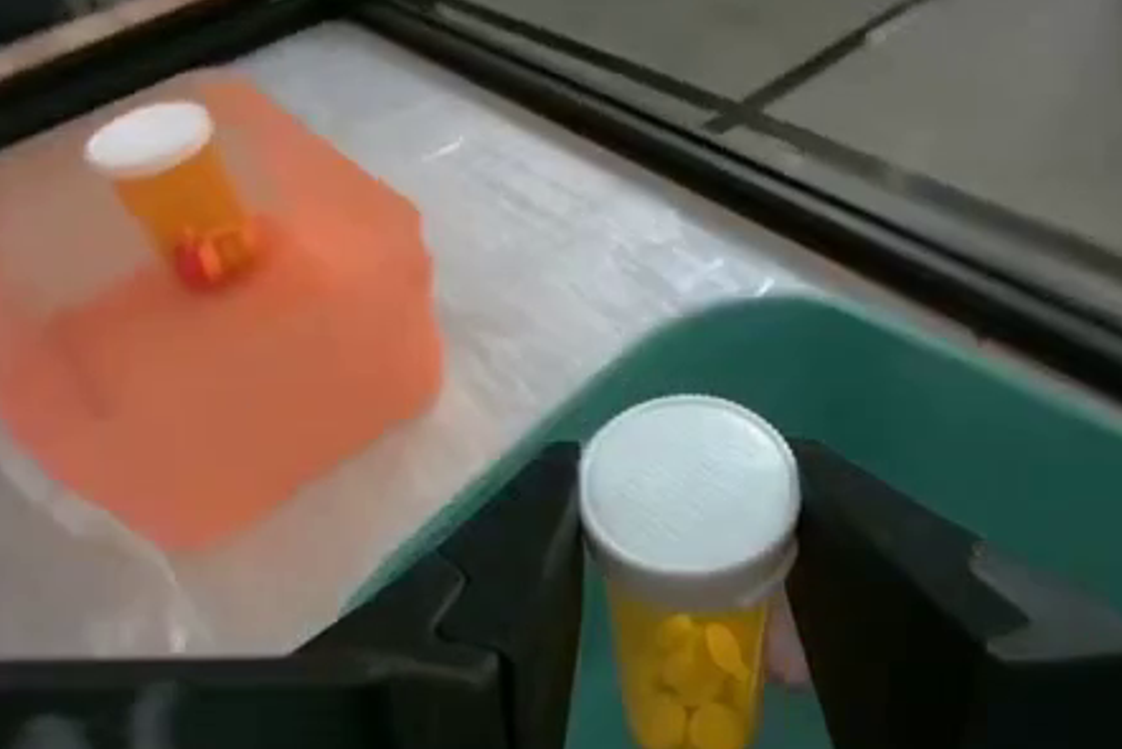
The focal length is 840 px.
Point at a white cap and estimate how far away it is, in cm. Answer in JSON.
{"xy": [686, 473], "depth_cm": 9.5}
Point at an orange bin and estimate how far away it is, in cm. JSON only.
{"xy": [229, 415], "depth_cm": 23.6}
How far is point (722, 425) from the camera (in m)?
0.099
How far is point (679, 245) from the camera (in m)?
0.344
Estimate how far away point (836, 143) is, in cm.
178.2
